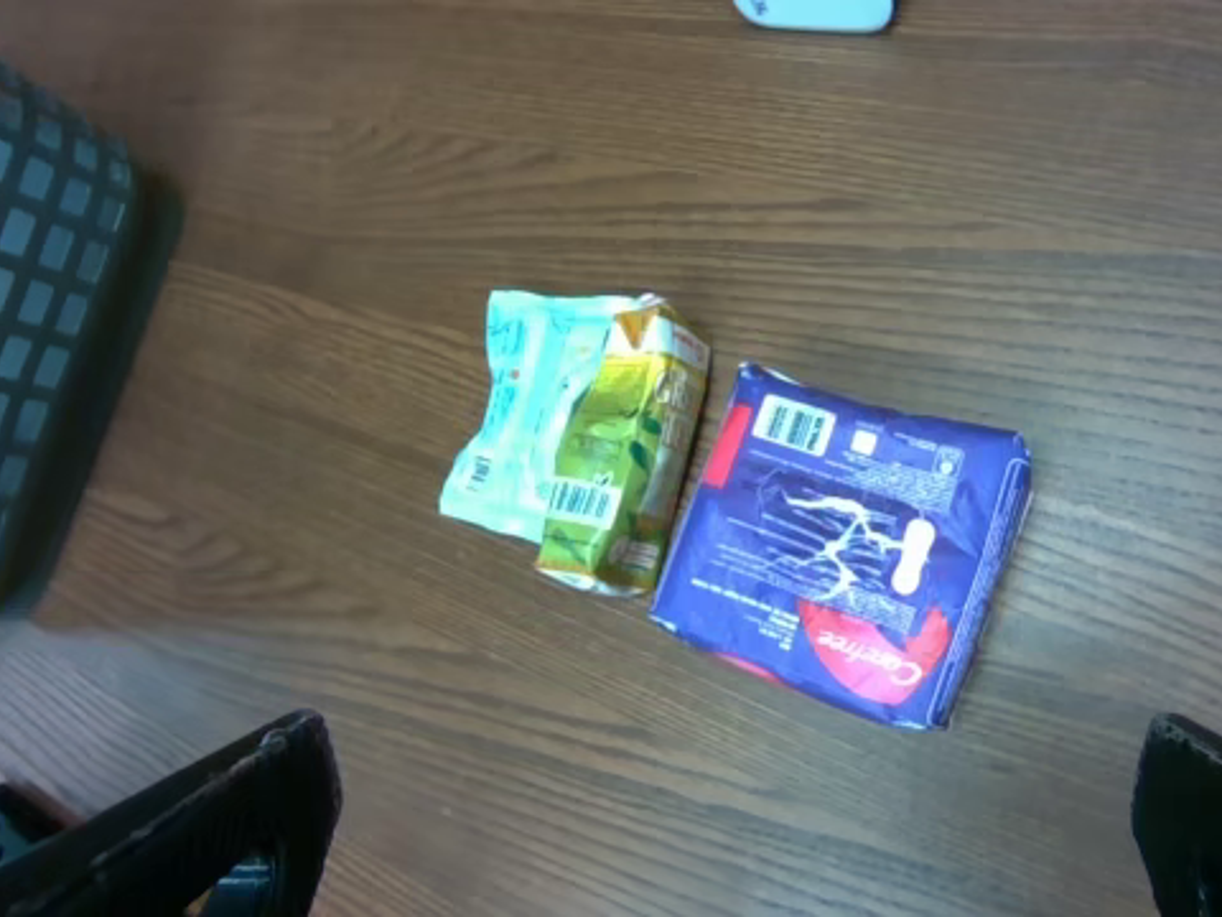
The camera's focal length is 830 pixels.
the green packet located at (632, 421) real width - 6 centimetres
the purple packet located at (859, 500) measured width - 12 centimetres
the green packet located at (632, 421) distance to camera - 38 centimetres
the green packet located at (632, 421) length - 14 centimetres
